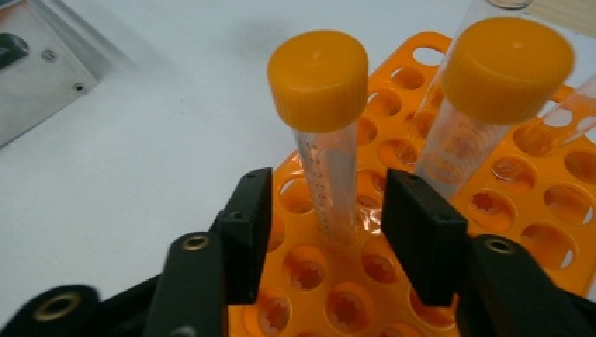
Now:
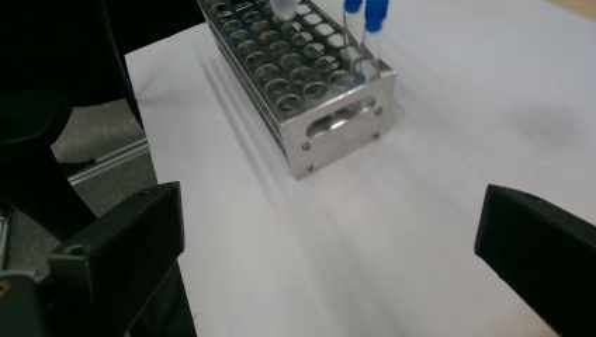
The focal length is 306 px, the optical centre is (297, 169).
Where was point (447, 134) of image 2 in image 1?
[164, 69]
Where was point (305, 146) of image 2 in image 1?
out of view
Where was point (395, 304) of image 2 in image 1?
[77, 272]
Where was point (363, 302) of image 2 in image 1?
[37, 284]
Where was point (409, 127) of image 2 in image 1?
[125, 71]
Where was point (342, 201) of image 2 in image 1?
[33, 173]
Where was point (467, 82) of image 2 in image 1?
[193, 11]
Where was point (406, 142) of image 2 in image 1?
[119, 88]
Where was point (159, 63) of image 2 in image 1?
out of view
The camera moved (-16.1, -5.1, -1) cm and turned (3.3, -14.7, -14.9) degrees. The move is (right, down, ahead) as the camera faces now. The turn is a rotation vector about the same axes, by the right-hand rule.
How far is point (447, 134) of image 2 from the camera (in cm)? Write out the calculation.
Match in image 1: (164, 69)
Lens distortion: small
With the camera's turn undone = (164, 69) rotated by (-3.3, 14.7, 14.9) degrees = (275, 75)
Disparity in x = 275 - 447 = -172 px
Pixels from centre = 275 - 297 = -22 px
Depth = (focal length * move right - pixels from centre * move ahead) / disparity = (306 * (-16.1) - (-22) * (-1)) / (-172) = (-4926.6 - 22) / (-172) = -4948.6 / (-172) = 28.8 cm
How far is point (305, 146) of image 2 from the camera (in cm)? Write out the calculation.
Match in image 1: out of view, so can't triangulate
Estimated depth ~ 25.3 cm
